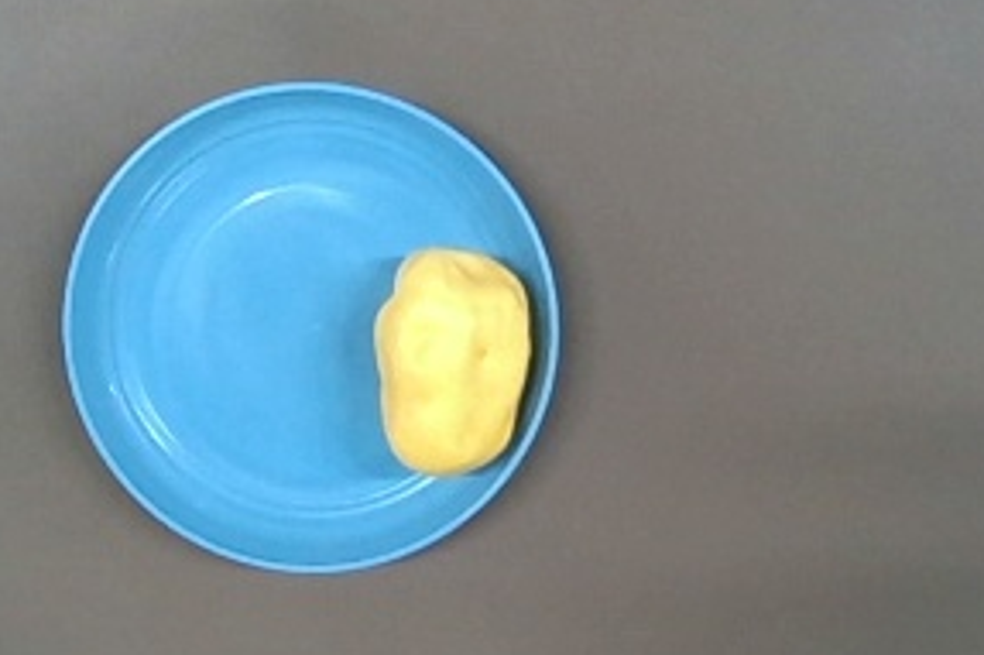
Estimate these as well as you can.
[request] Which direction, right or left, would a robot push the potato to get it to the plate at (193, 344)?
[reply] Left
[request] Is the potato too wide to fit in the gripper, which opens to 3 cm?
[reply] Yes
